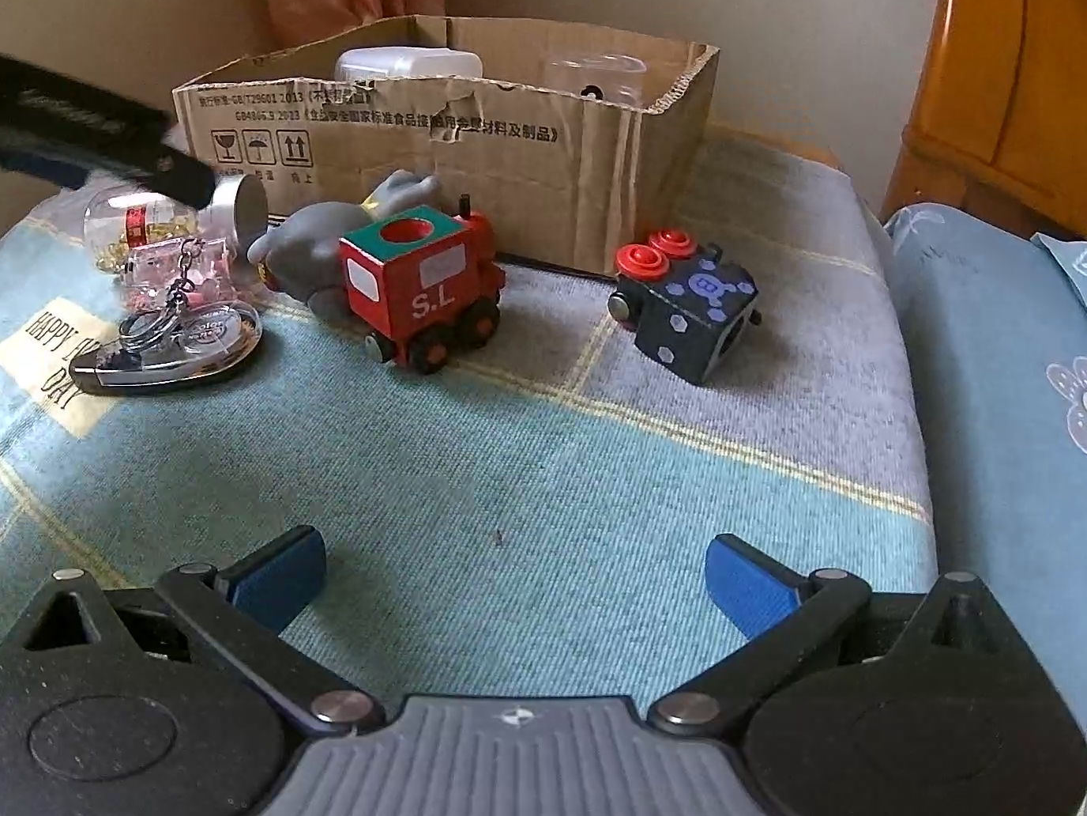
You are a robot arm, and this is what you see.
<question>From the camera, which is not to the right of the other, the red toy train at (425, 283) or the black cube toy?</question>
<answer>The red toy train</answer>
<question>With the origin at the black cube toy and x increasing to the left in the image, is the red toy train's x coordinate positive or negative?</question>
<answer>Positive</answer>
